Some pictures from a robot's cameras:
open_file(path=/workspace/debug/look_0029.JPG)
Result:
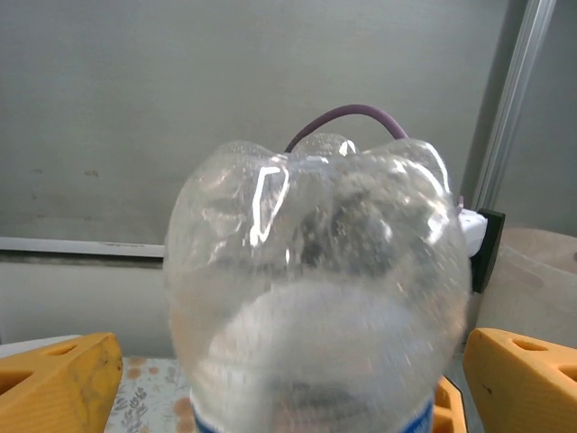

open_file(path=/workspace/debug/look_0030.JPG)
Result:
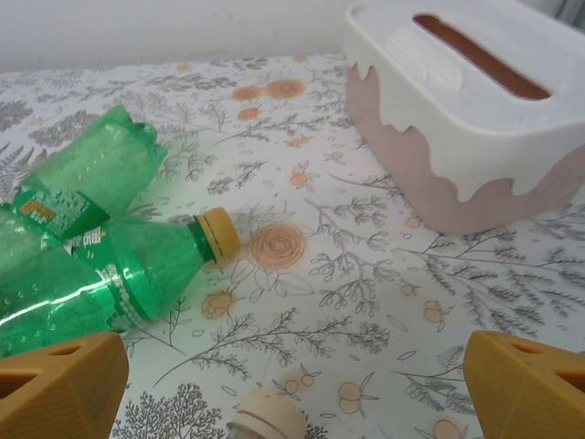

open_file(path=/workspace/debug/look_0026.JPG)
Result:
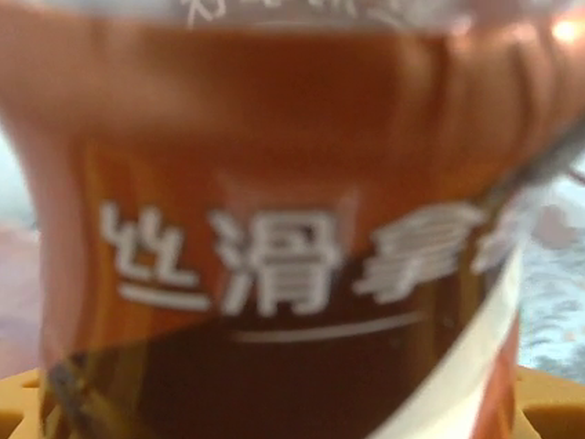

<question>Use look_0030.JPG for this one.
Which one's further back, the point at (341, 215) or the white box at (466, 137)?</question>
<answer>point at (341, 215)</answer>
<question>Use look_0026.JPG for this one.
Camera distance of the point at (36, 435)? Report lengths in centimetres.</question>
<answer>6.5</answer>
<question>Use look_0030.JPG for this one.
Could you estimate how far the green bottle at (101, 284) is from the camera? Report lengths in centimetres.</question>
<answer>17.5</answer>
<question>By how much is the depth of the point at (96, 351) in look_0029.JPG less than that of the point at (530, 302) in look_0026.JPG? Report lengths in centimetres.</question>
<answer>60.8</answer>
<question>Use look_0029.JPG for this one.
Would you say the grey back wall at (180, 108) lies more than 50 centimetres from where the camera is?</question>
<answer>Yes</answer>
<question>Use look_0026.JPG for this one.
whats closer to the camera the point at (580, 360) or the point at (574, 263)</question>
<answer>point at (580, 360)</answer>
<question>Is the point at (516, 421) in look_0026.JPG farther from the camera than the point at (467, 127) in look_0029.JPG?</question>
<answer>No</answer>
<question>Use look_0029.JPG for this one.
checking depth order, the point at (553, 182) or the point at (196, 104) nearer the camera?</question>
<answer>point at (196, 104)</answer>
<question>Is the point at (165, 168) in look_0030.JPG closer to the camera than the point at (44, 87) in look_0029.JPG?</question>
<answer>Yes</answer>
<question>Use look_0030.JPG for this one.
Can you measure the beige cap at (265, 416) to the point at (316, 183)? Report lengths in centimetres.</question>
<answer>17.6</answer>
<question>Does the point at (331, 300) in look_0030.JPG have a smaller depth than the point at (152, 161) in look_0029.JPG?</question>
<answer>Yes</answer>
